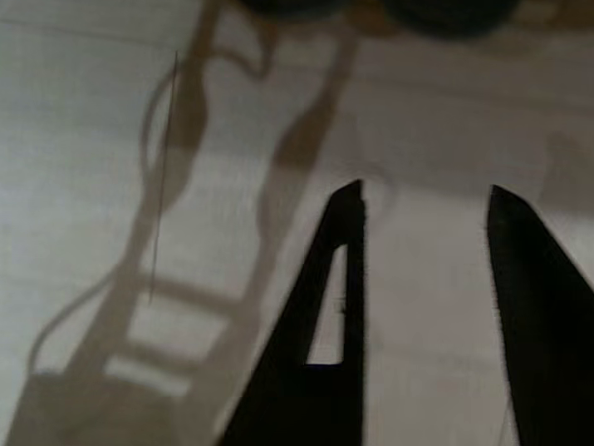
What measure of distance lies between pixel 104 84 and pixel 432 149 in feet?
0.814

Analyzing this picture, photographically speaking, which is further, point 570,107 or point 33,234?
point 33,234

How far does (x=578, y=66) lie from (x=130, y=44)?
322mm

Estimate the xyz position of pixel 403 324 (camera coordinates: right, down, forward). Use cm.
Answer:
(8.0, 7.6, 39.5)

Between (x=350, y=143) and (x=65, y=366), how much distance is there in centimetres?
29.4

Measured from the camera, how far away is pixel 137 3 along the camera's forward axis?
409mm

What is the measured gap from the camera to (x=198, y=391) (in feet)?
1.451

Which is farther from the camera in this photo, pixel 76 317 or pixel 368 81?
pixel 76 317

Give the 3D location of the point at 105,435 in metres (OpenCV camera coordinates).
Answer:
(-0.154, 0.174, 0.467)

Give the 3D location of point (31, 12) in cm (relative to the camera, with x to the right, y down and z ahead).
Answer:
(-19.4, -15.6, 42.9)

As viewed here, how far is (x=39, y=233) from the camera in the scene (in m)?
0.454

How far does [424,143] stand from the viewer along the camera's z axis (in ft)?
1.223

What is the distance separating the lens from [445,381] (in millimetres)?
393

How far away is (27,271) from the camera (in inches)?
18.17

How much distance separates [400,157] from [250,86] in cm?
12.1

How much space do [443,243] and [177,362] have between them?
22.9cm

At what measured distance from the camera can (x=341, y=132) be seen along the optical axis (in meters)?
0.387

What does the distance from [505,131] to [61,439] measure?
17.03 inches

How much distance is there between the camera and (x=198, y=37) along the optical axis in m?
0.402

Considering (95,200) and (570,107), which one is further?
(95,200)

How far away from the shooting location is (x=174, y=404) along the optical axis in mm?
449
